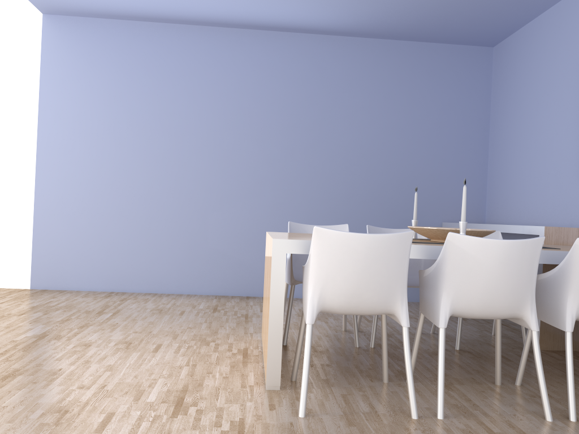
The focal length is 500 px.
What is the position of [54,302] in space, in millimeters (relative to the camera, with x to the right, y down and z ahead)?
(-2006, 732, 4282)

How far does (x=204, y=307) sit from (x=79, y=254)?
1495mm

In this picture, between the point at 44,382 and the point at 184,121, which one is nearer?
the point at 44,382

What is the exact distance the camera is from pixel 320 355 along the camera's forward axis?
302 centimetres

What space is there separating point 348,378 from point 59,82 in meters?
4.08

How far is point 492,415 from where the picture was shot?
7.20 feet

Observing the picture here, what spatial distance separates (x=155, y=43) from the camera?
16.4 feet

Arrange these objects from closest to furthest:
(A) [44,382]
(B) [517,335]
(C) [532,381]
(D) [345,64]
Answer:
(A) [44,382] < (C) [532,381] < (B) [517,335] < (D) [345,64]

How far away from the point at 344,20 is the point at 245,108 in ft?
4.16

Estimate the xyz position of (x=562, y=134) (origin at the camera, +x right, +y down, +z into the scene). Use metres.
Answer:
(2.18, -0.66, 4.01)

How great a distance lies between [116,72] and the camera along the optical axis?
4.96m

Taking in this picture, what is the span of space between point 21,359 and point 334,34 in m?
4.03

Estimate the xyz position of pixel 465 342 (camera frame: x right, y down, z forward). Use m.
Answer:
(1.24, 0.88, 3.53)

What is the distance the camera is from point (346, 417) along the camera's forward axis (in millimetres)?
2088

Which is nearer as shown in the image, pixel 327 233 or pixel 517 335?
pixel 327 233

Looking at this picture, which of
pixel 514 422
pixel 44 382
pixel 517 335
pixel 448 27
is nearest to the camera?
pixel 514 422

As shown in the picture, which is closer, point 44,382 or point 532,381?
point 44,382

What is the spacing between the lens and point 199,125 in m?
5.03

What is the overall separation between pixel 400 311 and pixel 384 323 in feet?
1.07

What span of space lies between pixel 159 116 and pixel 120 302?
6.11ft

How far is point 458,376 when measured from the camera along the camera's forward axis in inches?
108

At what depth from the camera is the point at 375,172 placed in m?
5.16

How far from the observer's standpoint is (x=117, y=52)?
496 cm
